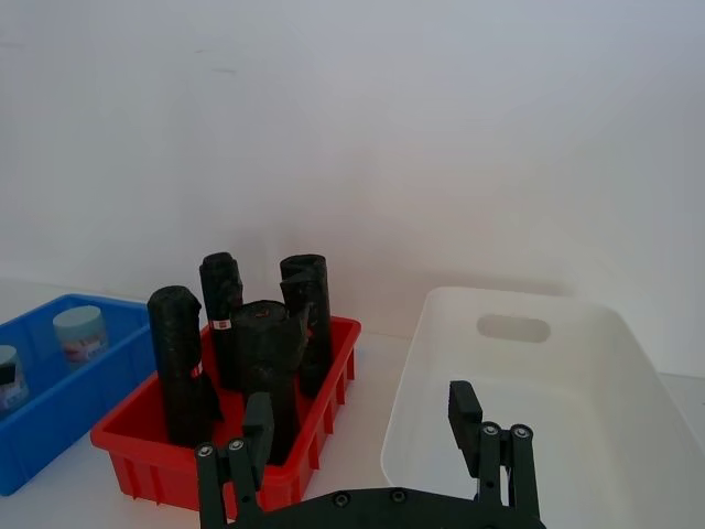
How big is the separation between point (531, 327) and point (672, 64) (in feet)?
0.96

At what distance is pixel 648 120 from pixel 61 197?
31.74 inches

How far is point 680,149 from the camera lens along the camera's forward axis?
43.9cm

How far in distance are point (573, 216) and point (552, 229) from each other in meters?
0.03

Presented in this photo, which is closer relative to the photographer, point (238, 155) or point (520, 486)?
point (520, 486)

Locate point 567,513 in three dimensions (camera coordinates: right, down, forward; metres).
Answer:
(0.177, 0.202, 0.350)

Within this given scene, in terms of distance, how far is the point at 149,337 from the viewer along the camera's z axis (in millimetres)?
504

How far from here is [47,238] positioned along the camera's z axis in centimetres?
72.9

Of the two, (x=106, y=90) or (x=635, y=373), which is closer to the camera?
(x=635, y=373)

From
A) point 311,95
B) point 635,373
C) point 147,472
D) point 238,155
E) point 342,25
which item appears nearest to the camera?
point 147,472

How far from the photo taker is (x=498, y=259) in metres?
0.54

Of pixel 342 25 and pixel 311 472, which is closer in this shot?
pixel 311 472

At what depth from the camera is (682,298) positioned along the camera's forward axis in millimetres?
489

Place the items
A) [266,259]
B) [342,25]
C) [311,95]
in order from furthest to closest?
[266,259]
[311,95]
[342,25]

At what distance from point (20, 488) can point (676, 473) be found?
52.5 centimetres

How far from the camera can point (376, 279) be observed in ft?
1.95

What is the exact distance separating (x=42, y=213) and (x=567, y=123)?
2.574 ft

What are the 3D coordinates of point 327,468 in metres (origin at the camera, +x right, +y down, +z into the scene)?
(-0.022, 0.190, 0.403)

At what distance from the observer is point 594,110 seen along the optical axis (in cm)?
44.8

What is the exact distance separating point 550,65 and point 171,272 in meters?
0.59

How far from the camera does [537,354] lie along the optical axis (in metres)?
0.48

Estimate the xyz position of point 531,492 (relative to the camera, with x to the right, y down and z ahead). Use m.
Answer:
(0.049, 0.062, 0.117)

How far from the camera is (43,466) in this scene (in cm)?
39.9
